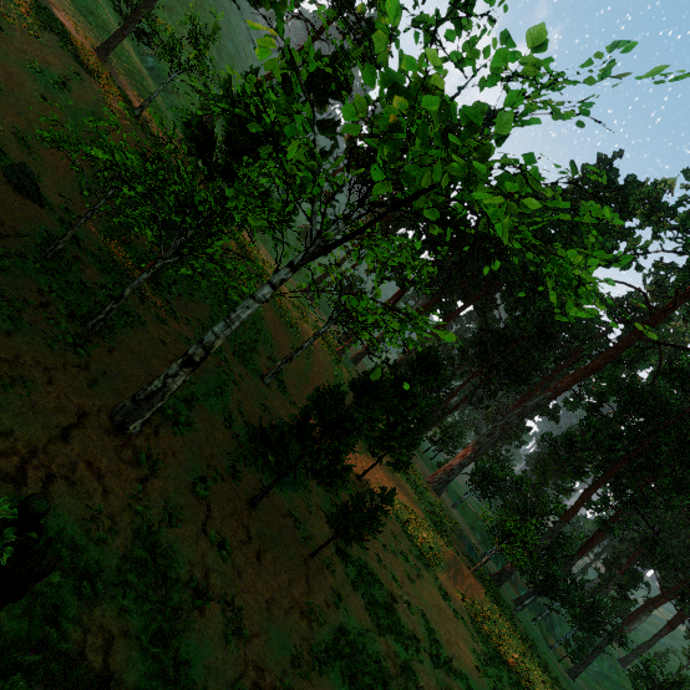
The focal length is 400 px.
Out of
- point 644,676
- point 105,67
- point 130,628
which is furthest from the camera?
point 644,676

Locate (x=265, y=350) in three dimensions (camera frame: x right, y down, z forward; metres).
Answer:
(-5.38, 0.35, 26.74)

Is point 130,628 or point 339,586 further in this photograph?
point 339,586

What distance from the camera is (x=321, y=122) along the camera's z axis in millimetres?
18908

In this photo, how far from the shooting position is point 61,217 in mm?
16288

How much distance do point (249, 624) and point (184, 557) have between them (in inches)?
88.7

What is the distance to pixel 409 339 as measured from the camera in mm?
22374

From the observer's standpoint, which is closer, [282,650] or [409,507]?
[282,650]

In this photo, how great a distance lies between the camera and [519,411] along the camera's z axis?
36868 millimetres

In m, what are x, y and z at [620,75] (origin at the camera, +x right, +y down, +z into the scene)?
(2.34, -2.30, 3.45)

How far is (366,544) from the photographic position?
18895mm

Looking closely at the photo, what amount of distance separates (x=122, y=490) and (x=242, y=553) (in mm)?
4049

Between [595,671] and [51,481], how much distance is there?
62146 mm

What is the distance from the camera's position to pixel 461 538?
3249 cm

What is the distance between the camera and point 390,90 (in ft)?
15.3

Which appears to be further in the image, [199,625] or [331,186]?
[199,625]

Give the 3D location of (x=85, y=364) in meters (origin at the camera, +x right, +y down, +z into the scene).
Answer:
(-7.04, 0.51, 10.54)

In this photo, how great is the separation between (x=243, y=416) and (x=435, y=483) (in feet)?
80.4

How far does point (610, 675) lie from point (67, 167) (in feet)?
229

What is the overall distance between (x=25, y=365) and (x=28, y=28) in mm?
21206

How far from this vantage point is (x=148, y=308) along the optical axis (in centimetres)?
1710

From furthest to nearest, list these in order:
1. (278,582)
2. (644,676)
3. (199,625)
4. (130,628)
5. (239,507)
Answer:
(644,676) > (239,507) > (278,582) > (199,625) > (130,628)

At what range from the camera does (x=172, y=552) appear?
894cm
